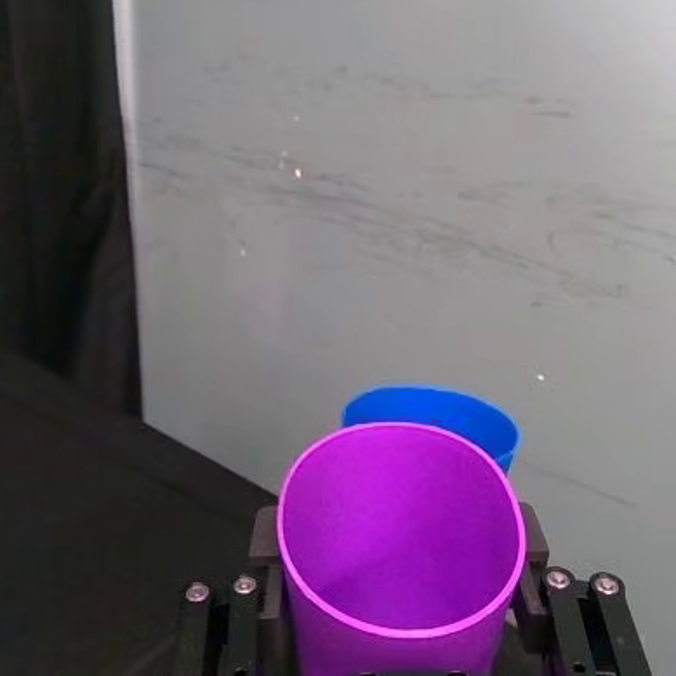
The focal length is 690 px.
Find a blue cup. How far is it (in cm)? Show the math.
Location: (452, 410)
Opposite edges: (357, 397), (518, 442)
Span in the image = √((518 - 357)² + (442 - 397)²) = 167 px
Physical span ≈ 6.3 cm
Depth = focal length · physical span / span in the image = 690 · 6.3 / 167 = 26.0 cm
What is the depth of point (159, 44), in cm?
88.9
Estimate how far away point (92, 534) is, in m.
0.44
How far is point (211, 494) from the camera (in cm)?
49.5
